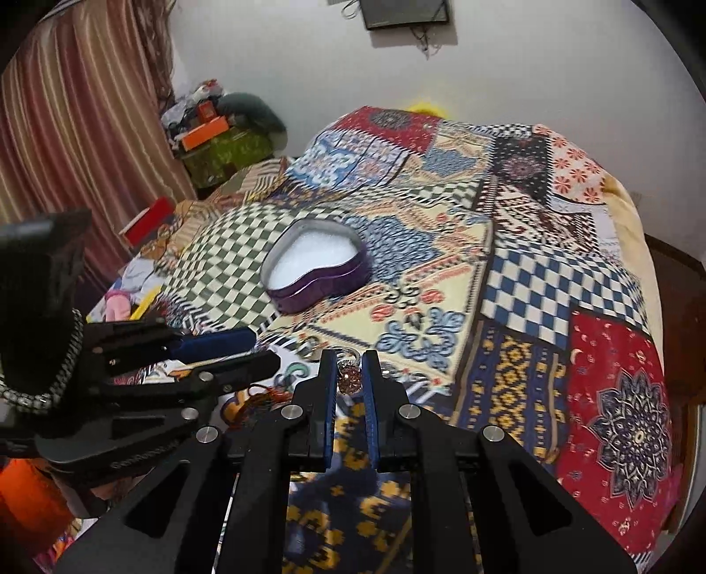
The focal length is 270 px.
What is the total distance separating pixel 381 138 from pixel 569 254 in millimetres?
471

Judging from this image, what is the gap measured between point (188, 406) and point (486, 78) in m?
1.437

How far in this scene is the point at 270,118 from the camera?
1.387 meters

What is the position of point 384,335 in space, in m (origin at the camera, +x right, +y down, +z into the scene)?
(0.027, 0.029, 0.179)

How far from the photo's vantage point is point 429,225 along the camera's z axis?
28.7 cm

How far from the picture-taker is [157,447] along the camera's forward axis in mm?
74

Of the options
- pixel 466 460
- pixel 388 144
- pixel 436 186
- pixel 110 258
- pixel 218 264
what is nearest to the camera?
pixel 466 460

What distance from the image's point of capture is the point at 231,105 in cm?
120.0

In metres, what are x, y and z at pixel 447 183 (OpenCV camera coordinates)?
(0.145, -0.152, 0.343)

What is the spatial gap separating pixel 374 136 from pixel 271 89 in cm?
128.1

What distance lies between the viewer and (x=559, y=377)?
0.148 metres

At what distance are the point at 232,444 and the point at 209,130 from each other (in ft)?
5.369

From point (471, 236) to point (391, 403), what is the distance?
0.654 feet

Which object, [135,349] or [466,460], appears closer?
[466,460]

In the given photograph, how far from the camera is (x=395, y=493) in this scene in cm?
10.7

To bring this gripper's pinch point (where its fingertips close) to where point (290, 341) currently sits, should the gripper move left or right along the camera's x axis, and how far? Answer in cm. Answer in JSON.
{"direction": "left", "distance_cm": 3.9}

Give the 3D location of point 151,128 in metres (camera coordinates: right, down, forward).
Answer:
(-1.284, -1.087, 1.224)

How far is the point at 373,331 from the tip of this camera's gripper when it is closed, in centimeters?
5.7

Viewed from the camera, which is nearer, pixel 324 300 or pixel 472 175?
pixel 324 300

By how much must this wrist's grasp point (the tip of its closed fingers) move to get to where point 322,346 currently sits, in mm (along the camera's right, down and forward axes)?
(-16, 0, 54)

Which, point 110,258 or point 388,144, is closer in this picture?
point 388,144

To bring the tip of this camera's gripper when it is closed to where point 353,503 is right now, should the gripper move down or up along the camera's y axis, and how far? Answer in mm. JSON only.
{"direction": "down", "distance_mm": 67}

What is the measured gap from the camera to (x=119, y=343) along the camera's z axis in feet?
0.398

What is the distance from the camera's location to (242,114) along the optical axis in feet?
4.198

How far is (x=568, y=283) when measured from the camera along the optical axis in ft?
0.615

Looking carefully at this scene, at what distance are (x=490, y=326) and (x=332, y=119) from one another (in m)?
1.557

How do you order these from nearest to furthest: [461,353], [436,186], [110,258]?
1. [461,353]
2. [436,186]
3. [110,258]
